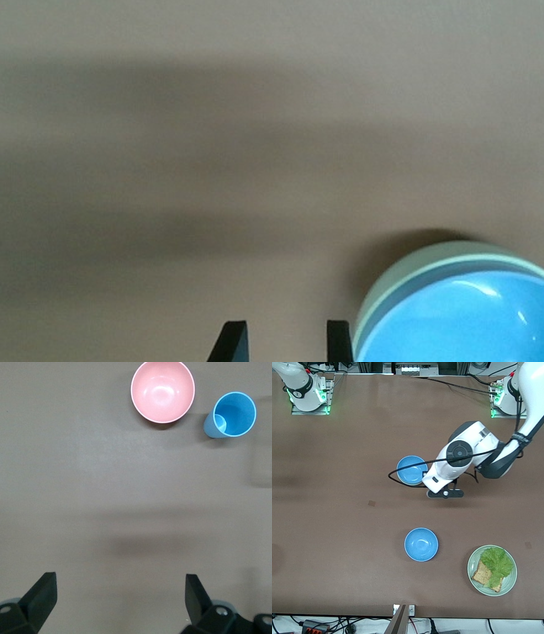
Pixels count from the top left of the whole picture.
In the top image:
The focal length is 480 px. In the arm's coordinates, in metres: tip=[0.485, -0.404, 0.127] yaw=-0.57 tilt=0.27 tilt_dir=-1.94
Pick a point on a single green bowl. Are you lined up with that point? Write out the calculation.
Single green bowl: pixel (412, 277)
Spot straight below the gripper: (286, 194)
Offset right in the image ≈ 0.066 m
Offset up in the image ≈ -0.031 m
Image right, in the arm's axes = (cos(yaw), sin(yaw)) = (cos(-0.57), sin(-0.57)) = (0.842, -0.540)
Image up, in the arm's axes = (-sin(yaw), cos(yaw)) = (0.540, 0.842)
Move = offset right × image right + offset up × image up = 0.066 × (0.842, -0.540) + (-0.031) × (0.540, 0.842) = (0.039, -0.062) m
Target = tip + move = (0.485, -0.404) + (0.039, -0.062) = (0.524, -0.466) m
Distance to move = √(0.039² + (-0.062)²) = 0.073 m
Lined up (within 0.02 m)? 0.073 ≥ 0.02, so no
